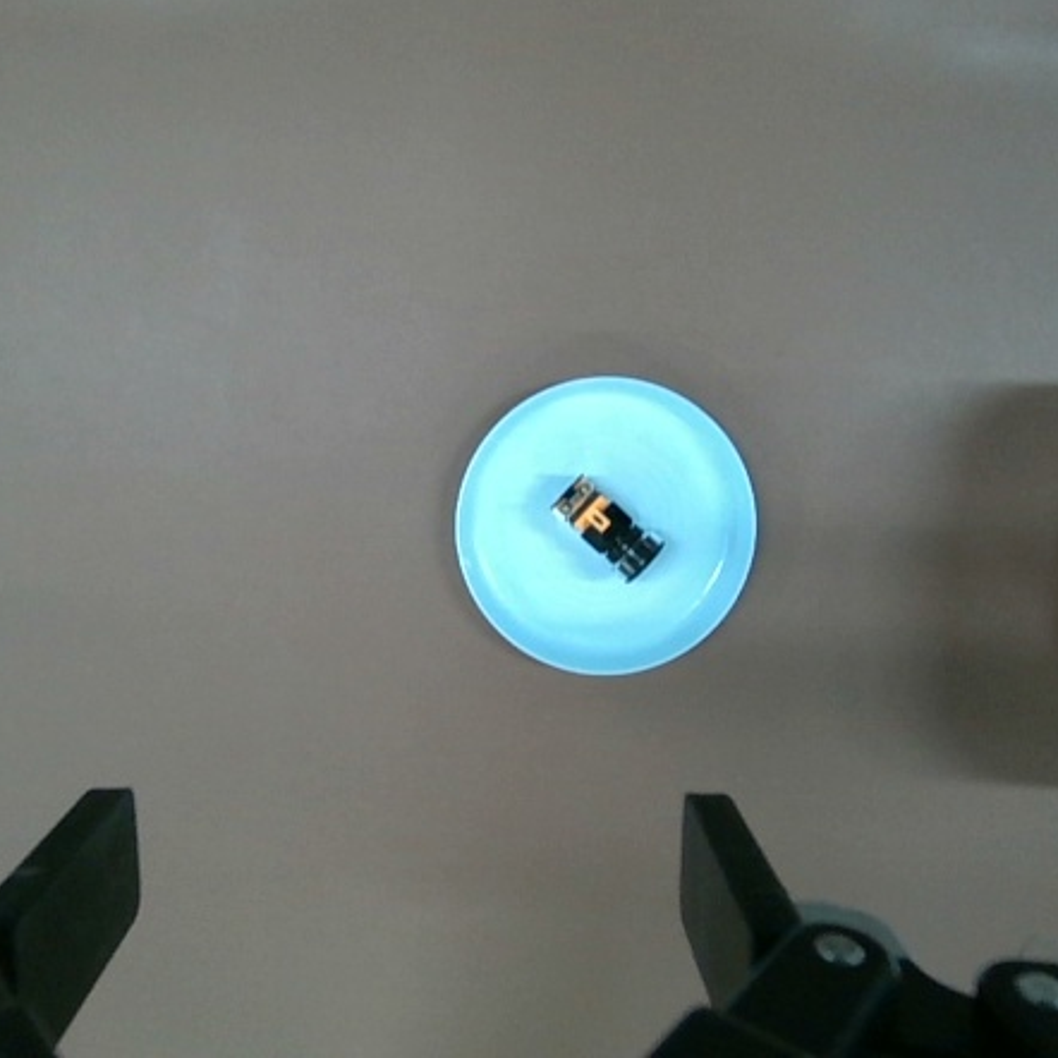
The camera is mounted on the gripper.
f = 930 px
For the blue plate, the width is 0.186 m.
